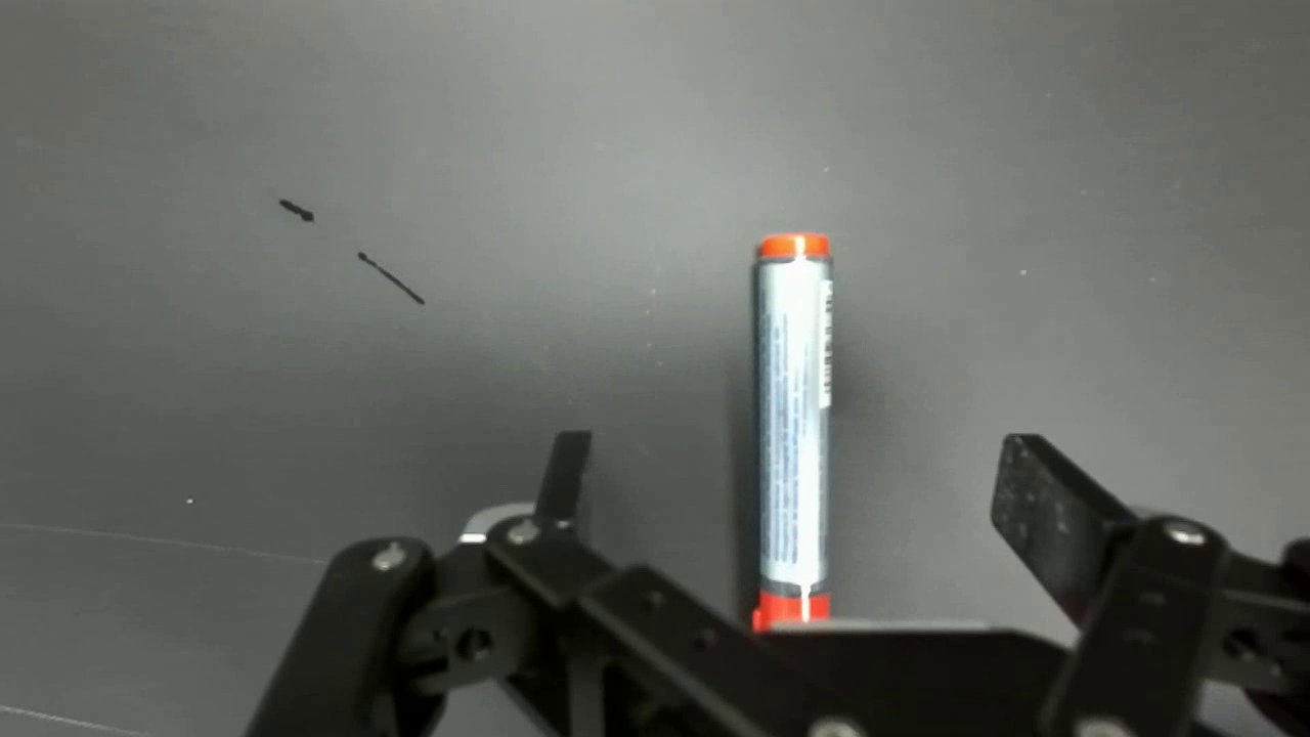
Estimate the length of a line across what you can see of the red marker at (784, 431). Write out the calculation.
Actual size ≈ 2.0 cm
Edge pixels: (754, 431), (829, 432)
Apparent size = √((829 - 754)² + (432 - 431)²) = 75 px
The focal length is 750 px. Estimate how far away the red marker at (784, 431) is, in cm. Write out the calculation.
Depth = focal length · actual size / apparent size = 750 · 2.0 / 75 = 20.0 cm
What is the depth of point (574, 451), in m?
0.14
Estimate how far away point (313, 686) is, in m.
0.08
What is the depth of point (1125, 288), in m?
0.21
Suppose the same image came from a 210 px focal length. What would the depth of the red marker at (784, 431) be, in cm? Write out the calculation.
Depth = focal length · actual size / apparent size = 210 · 2.0 / 75 = 5.6 cm
